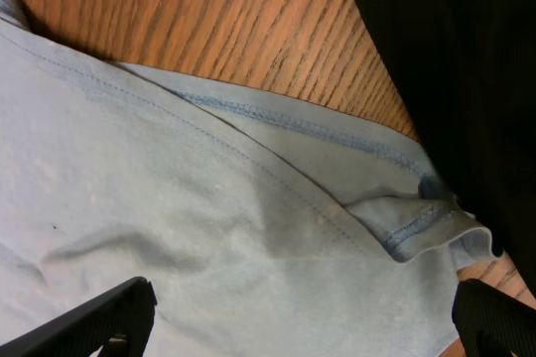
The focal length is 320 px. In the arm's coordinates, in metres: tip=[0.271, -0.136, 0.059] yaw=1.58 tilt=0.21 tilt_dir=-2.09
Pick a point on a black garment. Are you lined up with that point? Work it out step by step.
Black garment: at (506, 65)
Going straight down, the gripper lands at: (328, 210)
Error right in the picture: about 0.067 m
Error up in the picture: about 0.064 m
Picture right, in the arm's axes = (cos(yaw), sin(yaw)) = (cos(1.58), sin(1.58)) = (-0.009, 1.000)
Picture up, in the arm's axes = (-sin(yaw), cos(yaw)) = (-1.000, -0.009)
Move = error right * picture right + error up * picture up = 0.067 * (-0.009, 1.000) + 0.064 * (-1.000, -0.009) = (-0.065, 0.066) m
New position = tip + move = (0.271, -0.136) + (-0.065, 0.066) = (0.206, -0.070) m
Distance to move = sqrt((-0.065)^2 + 0.066^2) = 0.093 m
Lined up (within 0.02 m)? 0.093 >= 0.02, so no
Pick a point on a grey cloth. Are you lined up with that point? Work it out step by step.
Grey cloth: at (200, 183)
Going straight down, the gripper lands at: (328, 210)
Error right in the picture: about -0.069 m
Error up in the picture: about 0.006 m
Picture right, in the arm's axes = (cos(yaw), sin(yaw)) = (cos(1.58), sin(1.58)) = (-0.009, 1.000)
Picture up, in the arm's axes = (-sin(yaw), cos(yaw)) = (-1.000, -0.009)
Move = error right * picture right + error up * picture up = -0.069 * (-0.009, 1.000) + 0.006 * (-1.000, -0.009) = (-0.005, -0.069) m
New position = tip + move = (0.271, -0.136) + (-0.005, -0.069) = (0.266, -0.205) m
Distance to move = sqrt((-0.005)^2 + (-0.069)^2) = 0.069 m
Lined up (within 0.02 m)? 0.069 >= 0.02, so no
